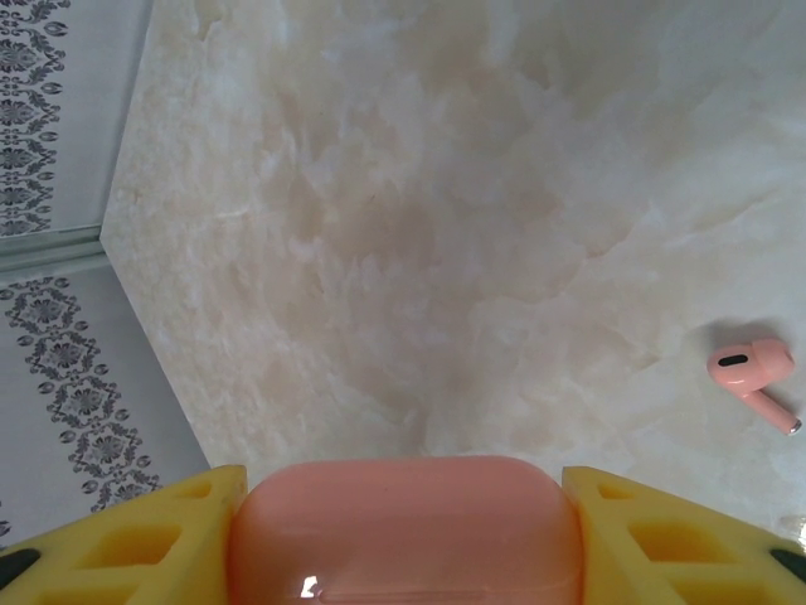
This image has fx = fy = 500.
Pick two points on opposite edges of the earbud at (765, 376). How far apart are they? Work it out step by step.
Actual span: about 2.2 cm
Endpoints: (747, 402), (787, 348)
Span in pixels = sqrt((787 - 747)^2 + (402 - 348)^2) = 67 px
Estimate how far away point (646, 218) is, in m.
0.169
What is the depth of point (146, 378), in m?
0.602
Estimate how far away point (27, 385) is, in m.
0.532
